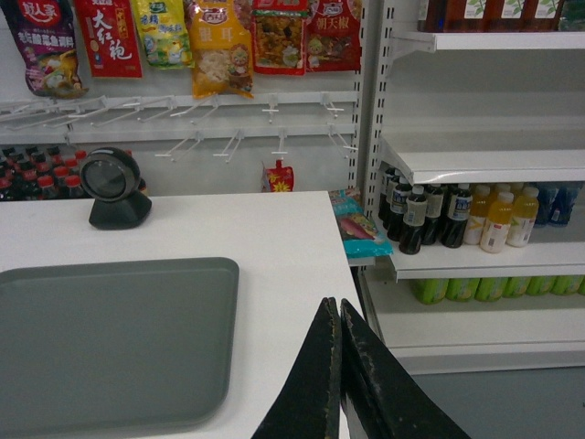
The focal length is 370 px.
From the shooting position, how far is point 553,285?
1.274m

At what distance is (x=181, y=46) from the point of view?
0.964 meters

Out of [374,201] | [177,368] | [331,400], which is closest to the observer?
[331,400]

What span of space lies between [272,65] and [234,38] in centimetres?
12.2

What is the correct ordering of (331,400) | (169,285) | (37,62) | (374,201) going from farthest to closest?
(374,201), (37,62), (169,285), (331,400)

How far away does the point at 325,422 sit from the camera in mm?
62

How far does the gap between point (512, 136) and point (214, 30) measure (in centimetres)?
91.6

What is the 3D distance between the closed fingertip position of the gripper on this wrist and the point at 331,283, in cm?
41.2

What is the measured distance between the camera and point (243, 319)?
44.7 cm

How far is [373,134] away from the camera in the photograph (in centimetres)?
116.2

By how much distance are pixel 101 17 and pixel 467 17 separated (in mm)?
888

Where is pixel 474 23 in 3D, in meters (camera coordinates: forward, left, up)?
(0.829, -0.398, 0.464)

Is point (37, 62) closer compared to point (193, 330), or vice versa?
point (193, 330)

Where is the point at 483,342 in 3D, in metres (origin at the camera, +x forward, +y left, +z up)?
(1.097, -0.553, -0.347)

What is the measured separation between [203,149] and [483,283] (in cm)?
100.8

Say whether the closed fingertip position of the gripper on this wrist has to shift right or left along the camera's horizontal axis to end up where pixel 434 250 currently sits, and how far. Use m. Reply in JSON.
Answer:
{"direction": "right", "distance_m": 0.393}

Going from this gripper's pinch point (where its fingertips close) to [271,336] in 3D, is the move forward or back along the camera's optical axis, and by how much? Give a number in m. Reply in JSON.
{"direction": "forward", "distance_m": 0.323}

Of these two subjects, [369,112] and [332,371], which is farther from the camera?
[369,112]

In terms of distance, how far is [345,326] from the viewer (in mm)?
86

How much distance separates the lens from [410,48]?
2.908 ft

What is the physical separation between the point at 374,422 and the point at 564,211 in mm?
1404

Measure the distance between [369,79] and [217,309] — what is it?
0.896 meters

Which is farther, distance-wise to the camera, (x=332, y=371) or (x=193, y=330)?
(x=193, y=330)

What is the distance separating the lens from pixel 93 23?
3.063 feet

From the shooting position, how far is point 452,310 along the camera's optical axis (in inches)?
47.58

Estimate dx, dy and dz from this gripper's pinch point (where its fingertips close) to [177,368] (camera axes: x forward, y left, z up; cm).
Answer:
(28.3, 13.7, -12.6)

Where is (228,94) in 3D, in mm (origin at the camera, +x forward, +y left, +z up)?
(1058, 204, 383)
